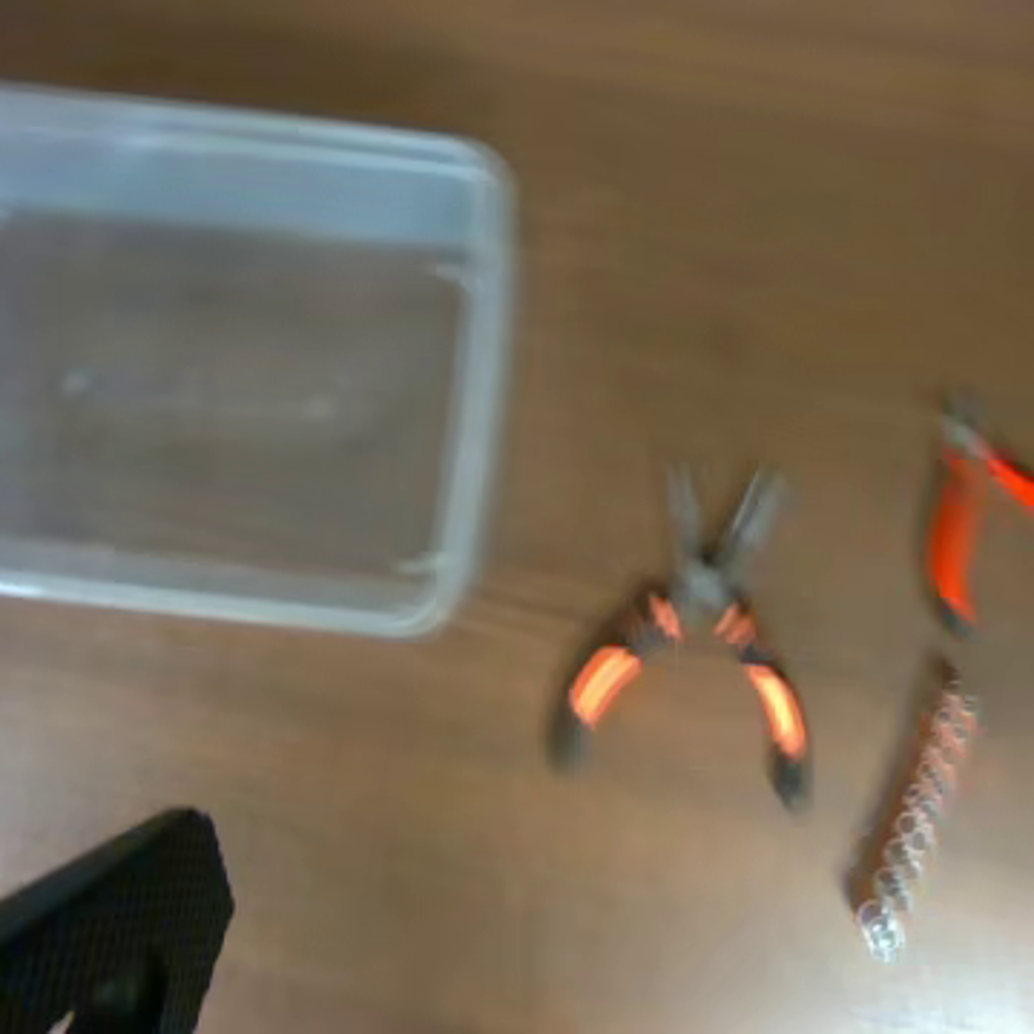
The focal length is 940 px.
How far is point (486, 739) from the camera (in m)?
0.436
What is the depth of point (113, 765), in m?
0.438
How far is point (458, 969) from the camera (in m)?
0.431
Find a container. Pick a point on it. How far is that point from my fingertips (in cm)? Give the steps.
Where the fingertips would meet: pixel (655, 856), depth ≈ 9.5 cm
Container: pixel (127, 314), depth ≈ 44.8 cm
Ahead = object depth - fingertip depth = 44.8 - 9.5 = 35.3 cm
Right of the fingertips ≈ -25.6 cm
Down from the fingertips ≈ -13.1 cm
Straight-line distance = √(ahead² + right² + down²) = √(35.3² + (-25.6)² + (-13.1)²) = 45.5 cm
